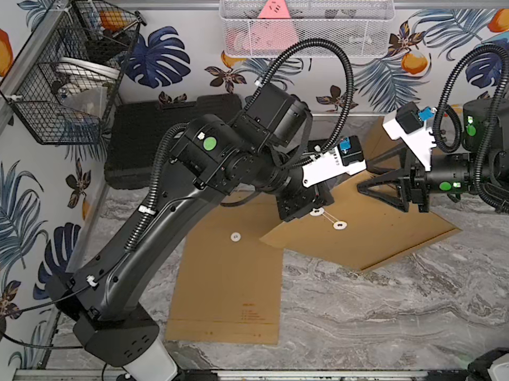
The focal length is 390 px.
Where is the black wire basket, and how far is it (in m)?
(57, 93), 0.858 m
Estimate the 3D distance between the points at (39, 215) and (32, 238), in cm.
5.0
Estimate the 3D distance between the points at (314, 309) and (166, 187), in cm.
57.2
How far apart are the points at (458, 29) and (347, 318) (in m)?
0.783
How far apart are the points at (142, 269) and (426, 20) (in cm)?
91.5
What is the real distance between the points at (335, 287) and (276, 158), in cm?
50.0
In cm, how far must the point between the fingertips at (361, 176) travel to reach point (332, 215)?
9.0
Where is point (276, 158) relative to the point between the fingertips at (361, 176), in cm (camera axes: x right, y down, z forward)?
-12.9, -2.7, -10.5
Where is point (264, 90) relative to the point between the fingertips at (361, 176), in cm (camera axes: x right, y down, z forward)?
-14.2, -11.0, -14.3
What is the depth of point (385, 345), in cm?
82.3
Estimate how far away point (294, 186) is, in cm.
54.1
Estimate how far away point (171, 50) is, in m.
1.096
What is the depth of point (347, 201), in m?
0.635
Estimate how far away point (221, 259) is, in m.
0.937
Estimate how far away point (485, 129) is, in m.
0.496
